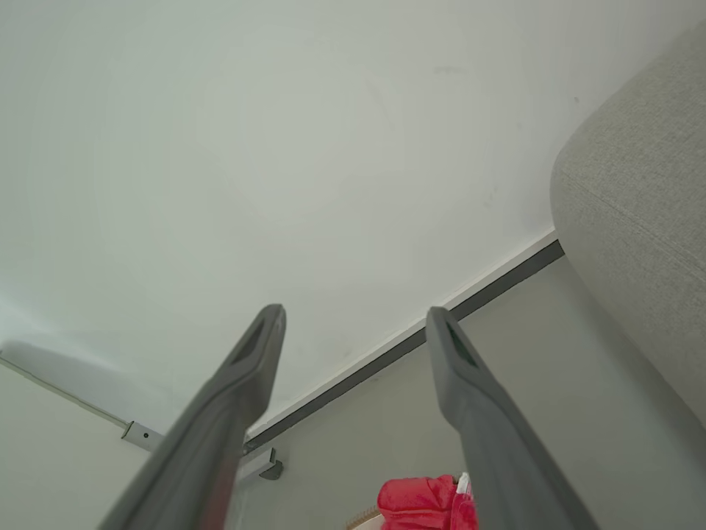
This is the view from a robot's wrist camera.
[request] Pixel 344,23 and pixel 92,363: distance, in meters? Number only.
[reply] 1.008
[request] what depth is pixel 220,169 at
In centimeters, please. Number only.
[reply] 67.4
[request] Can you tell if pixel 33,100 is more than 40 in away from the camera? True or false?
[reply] false
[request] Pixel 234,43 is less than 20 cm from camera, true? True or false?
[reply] false
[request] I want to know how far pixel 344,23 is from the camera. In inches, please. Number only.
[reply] 21.8
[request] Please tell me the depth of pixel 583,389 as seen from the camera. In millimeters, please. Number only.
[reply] 529
